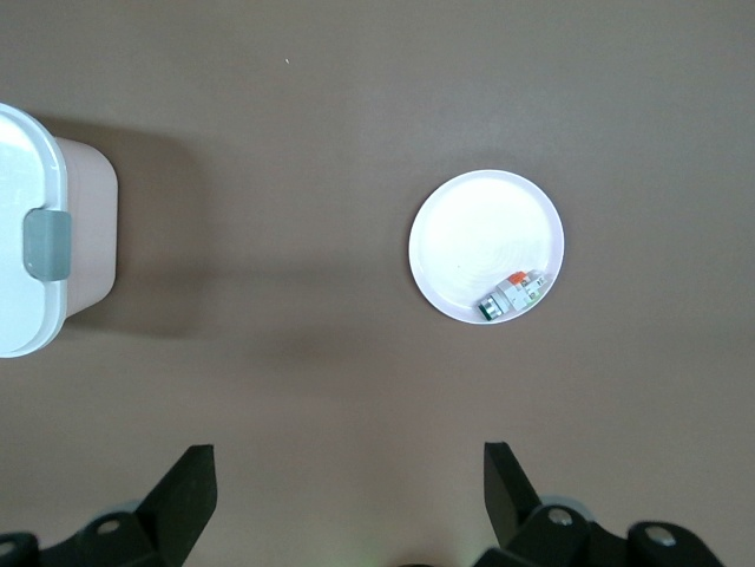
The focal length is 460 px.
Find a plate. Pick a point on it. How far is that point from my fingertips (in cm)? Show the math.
Where the fingertips would meet: pixel (350, 451), depth ≈ 16.4 cm
Plate: pixel (488, 227), depth ≈ 56.1 cm
Forward = object depth - fingertip depth = 56.1 - 16.4 = 39.7 cm
Right of the fingertips ≈ 14.4 cm
Down from the fingertips ≈ -13.1 cm
Total distance = √(forward² + right² + down²) = √(39.7² + 14.4² + (-13.1)²) = 44.2 cm
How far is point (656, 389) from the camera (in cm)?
59.8
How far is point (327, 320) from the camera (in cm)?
58.9
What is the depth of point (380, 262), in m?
0.57
